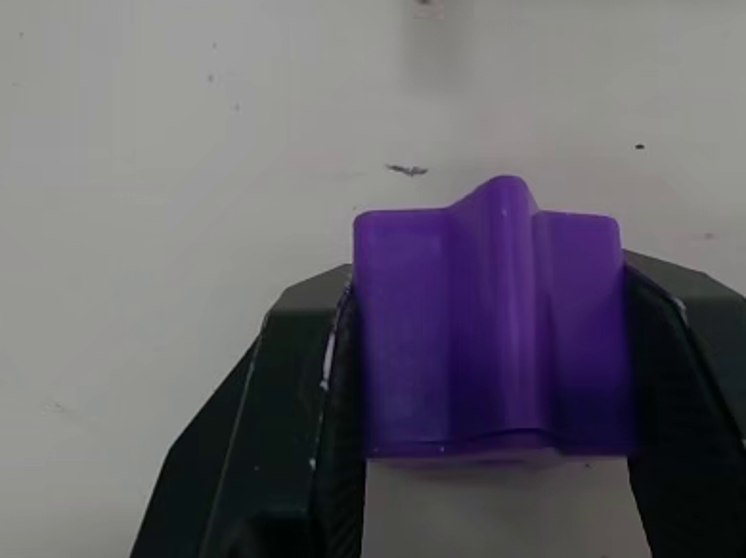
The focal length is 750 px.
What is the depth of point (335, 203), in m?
0.113
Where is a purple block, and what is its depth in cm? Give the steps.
Location: (496, 352)
Opposite edges: (482, 186), (501, 452)
Size in the image = √((501 - 482)² + (452 - 186)²) = 267 px
Actual size ≈ 2.8 cm
Distance = focal length · actual size / size in the image = 750 · 2.8 / 267 = 7.9 cm
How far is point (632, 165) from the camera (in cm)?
11.5
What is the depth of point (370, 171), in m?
0.115
